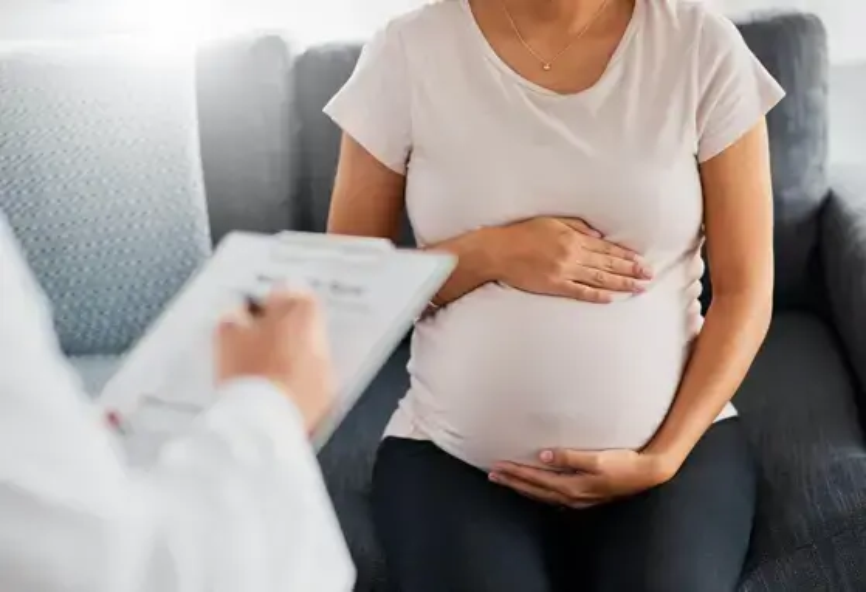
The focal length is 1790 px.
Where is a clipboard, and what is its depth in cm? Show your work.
Position in the image: (253, 270)
Edges: (98, 400), (454, 258)
Size in the image = sqrt((454 - 98)**2 + (400 - 258)**2) = 383 px
True size ~ 29.0 cm
Depth = focal length * true size / size in the image = 1790 * 29.0 / 383 = 135.5 cm
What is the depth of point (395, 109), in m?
1.695
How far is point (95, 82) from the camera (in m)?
1.994
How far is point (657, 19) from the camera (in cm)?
165.9
